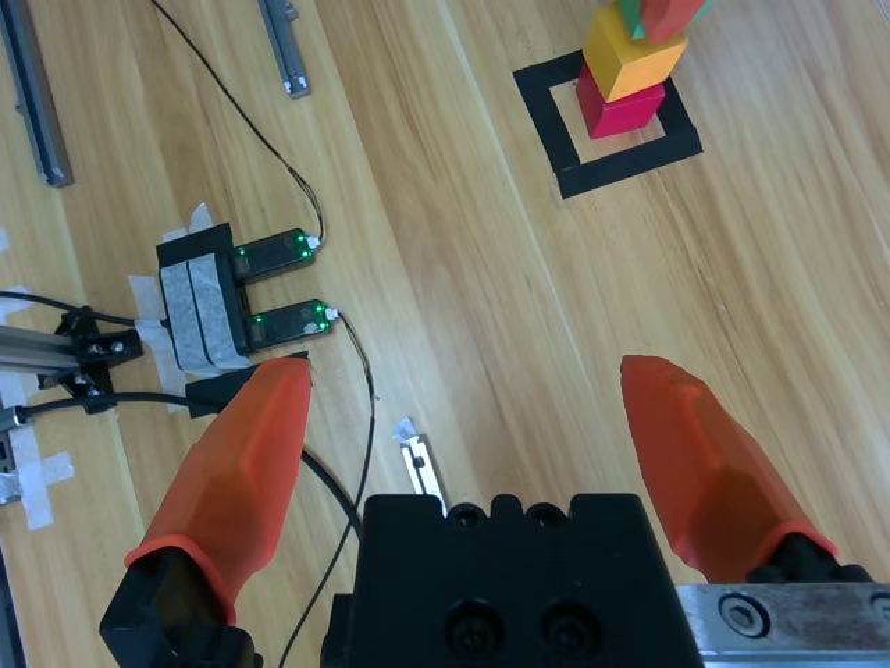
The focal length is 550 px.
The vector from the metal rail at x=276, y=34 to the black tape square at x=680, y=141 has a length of 297 millimetres.
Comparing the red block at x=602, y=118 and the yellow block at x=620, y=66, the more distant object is the red block.
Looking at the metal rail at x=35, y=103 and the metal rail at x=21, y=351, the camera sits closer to the metal rail at x=21, y=351.
